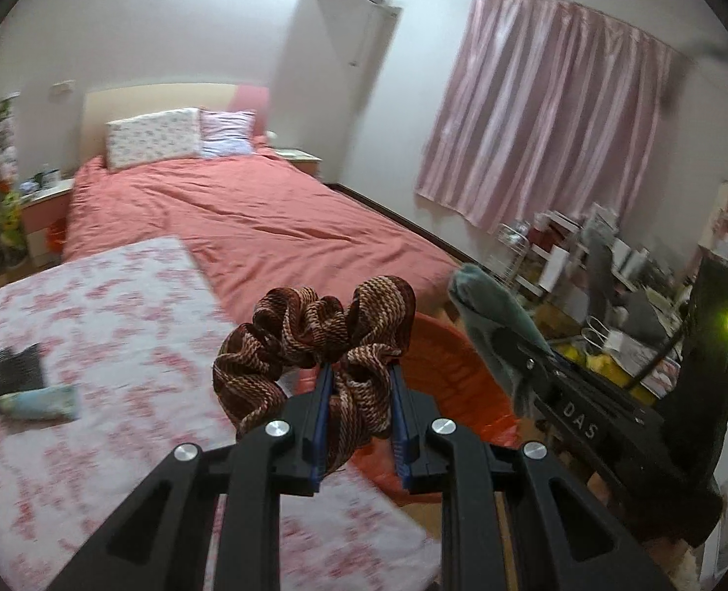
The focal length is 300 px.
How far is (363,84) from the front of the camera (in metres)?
2.583

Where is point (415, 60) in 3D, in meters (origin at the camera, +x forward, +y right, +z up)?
(2.203, 0.489, 2.235)

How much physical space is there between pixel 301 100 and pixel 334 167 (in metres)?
0.893

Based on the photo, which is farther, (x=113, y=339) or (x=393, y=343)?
(x=113, y=339)

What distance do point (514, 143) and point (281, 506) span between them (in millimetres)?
2433

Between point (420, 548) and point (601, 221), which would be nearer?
point (420, 548)

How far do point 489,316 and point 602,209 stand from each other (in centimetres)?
207.9

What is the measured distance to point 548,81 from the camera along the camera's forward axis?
1519mm

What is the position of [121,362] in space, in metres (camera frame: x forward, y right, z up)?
(0.229, -0.248, -0.068)

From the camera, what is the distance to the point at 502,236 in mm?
1960

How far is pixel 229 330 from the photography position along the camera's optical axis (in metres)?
0.313

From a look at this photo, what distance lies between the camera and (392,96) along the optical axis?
2486mm

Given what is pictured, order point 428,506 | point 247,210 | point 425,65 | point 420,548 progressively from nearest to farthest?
point 420,548 < point 428,506 < point 247,210 < point 425,65

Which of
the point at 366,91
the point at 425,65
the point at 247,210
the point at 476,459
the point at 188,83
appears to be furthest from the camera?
the point at 366,91

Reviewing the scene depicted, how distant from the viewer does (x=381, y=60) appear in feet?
7.857

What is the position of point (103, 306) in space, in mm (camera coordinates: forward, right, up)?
(271, -323, -13)

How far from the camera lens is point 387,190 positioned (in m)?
2.869

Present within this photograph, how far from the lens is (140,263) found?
0.355 metres

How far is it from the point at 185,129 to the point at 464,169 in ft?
7.051

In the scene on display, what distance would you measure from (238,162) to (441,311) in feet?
5.060

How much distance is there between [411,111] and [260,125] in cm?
137.7

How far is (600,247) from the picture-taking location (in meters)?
0.980
